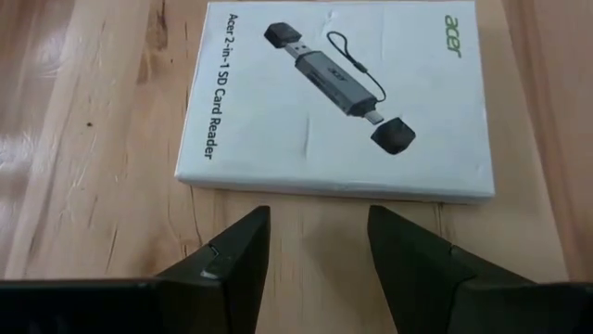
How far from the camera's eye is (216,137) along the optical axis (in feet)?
0.359

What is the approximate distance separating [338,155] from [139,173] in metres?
0.087

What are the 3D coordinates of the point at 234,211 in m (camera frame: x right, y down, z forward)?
(-0.026, 0.017, 0.121)

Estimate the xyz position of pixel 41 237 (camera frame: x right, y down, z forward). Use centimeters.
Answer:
(-10.9, 2.8, 12.5)

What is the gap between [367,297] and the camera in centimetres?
10.8

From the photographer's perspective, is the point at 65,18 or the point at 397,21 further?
the point at 65,18

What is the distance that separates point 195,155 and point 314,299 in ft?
0.223

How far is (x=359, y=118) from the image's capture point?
0.349ft

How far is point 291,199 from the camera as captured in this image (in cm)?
12.0

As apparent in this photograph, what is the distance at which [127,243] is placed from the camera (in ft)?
0.397

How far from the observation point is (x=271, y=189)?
11.3 cm

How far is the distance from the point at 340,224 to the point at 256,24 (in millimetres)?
86

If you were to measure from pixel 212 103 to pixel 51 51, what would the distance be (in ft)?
0.361

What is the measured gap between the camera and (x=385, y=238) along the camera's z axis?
88 mm

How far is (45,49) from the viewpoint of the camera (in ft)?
0.506

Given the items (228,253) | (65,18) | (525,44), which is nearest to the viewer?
(228,253)

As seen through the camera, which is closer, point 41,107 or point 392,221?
point 392,221
